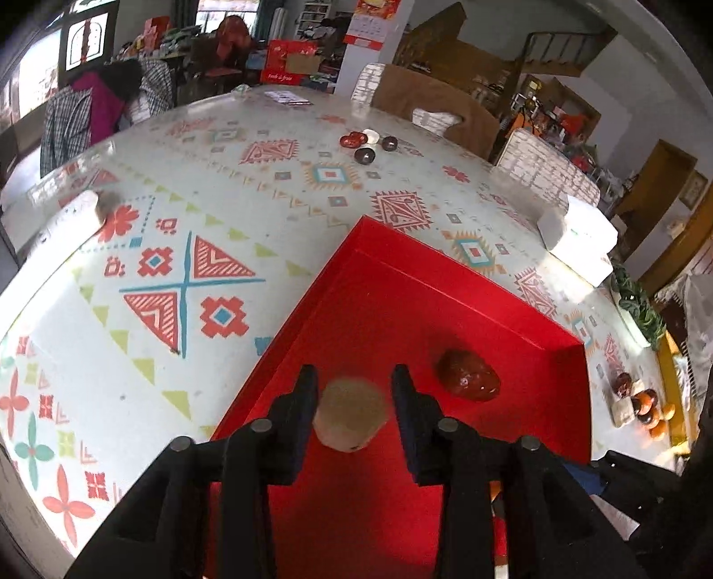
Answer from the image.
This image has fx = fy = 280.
Operator: the depth at the spot at [310, 423] (centimetres)?
Robot: about 8.9 cm
Operator: the depth at the spot at [578, 414] (centimetres)?
Robot: about 15.1 cm
Operator: the depth at the spot at [525, 336] (centimetres)?
Robot: about 20.8 cm
Operator: the depth at the spot at [415, 310] (centimetres)?
Robot: about 19.6 cm
Operator: the depth at the spot at [441, 158] (centimetres)?
Robot: about 45.0 cm
Operator: the depth at the spot at [555, 147] (centimetres)?
Robot: about 192.9 cm
Operator: From where this photo was taken, how far away is the spot at [169, 361] (centimetres)?
Robot: about 12.9 cm
Operator: How long would a straight line from the spot at [169, 361] to the spot at [415, 310] be (centimetres)?
Robot: about 16.8 cm
